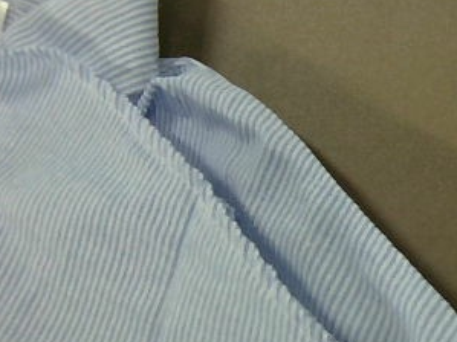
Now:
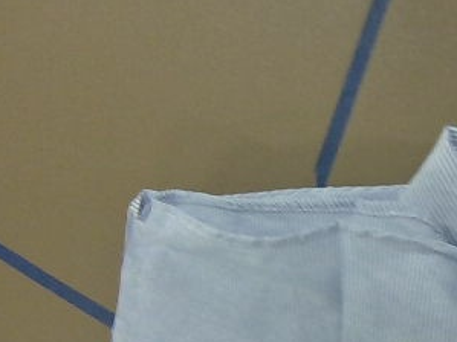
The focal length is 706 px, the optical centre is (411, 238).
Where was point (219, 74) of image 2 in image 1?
out of view
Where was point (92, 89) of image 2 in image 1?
out of view
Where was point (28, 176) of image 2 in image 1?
out of view
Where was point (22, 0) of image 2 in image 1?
out of view
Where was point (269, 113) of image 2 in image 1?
out of view
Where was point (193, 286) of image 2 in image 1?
out of view
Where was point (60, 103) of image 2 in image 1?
out of view
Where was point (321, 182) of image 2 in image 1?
out of view
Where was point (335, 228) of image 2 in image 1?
out of view
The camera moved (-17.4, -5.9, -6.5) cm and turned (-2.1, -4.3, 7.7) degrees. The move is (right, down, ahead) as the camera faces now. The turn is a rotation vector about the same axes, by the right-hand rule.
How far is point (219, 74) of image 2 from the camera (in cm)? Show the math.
Match in image 1: out of view, so can't triangulate
Depth: about 40.9 cm
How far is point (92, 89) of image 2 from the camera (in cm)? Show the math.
Match in image 1: out of view, so can't triangulate
Depth: about 45.0 cm
